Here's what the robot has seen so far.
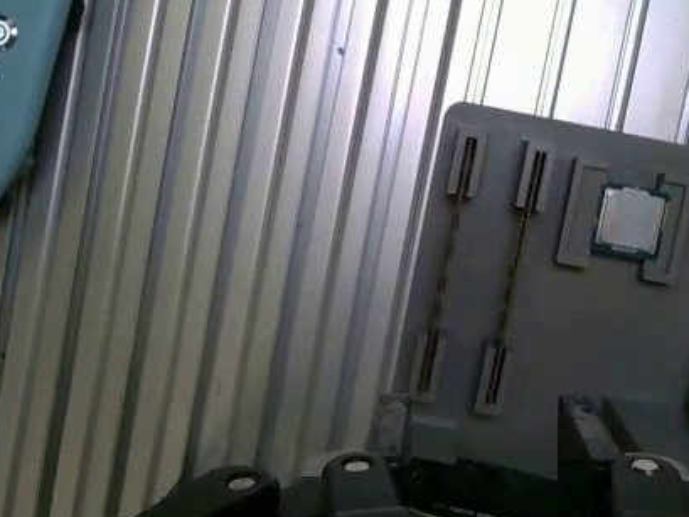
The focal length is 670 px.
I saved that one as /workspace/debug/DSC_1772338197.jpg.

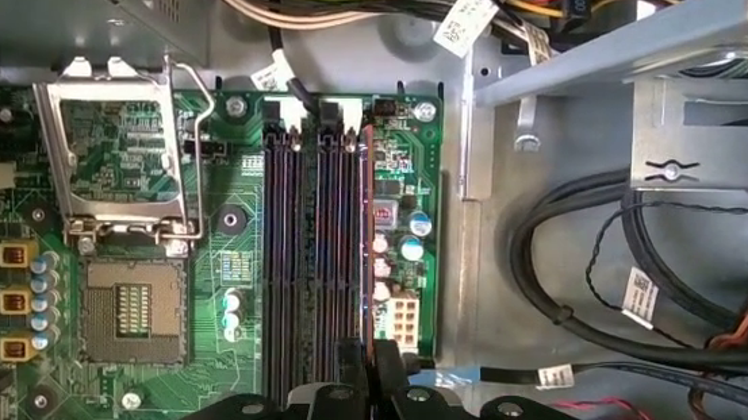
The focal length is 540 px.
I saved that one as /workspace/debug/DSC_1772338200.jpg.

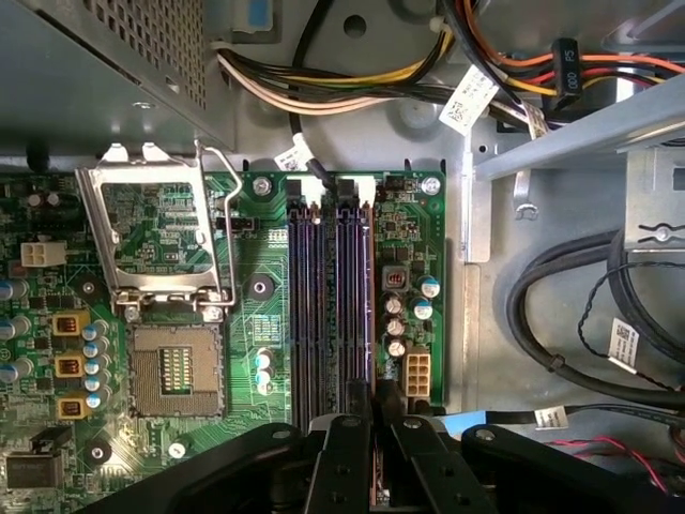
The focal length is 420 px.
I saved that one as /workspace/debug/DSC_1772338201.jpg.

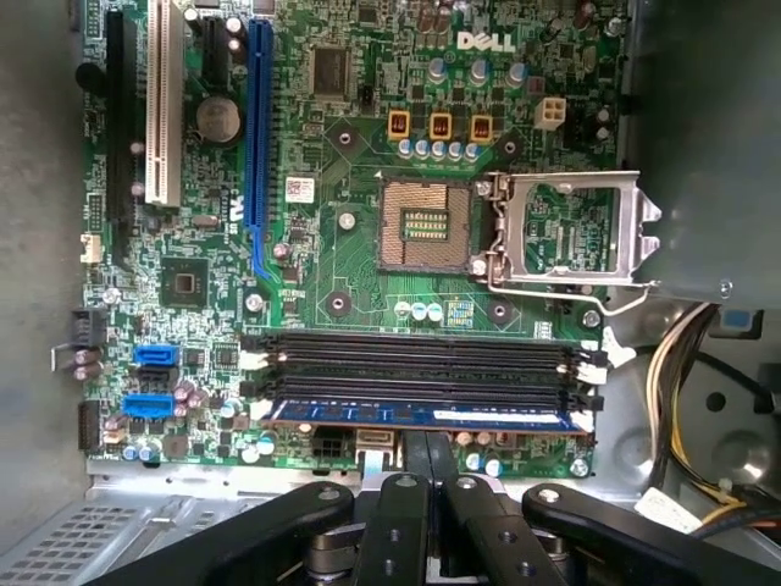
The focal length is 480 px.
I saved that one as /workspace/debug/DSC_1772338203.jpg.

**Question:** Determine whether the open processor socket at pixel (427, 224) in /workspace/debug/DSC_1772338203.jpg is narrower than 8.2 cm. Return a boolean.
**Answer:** True

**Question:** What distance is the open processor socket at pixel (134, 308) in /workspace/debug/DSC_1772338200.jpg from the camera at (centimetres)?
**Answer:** 20.9 cm.

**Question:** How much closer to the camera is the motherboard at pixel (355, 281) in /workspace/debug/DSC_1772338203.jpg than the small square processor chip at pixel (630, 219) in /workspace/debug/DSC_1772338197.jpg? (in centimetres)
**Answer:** 12.3 cm.

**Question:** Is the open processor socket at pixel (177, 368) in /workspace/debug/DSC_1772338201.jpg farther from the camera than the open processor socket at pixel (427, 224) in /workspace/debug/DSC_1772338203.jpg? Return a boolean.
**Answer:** False

